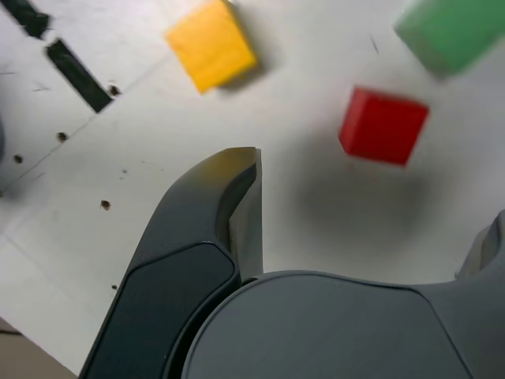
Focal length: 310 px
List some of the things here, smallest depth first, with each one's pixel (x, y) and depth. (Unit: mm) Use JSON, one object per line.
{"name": "green cube", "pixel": [447, 36], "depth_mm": 161}
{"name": "yellow cube", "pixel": [210, 43], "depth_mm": 180}
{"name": "red cube", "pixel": [377, 125], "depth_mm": 192}

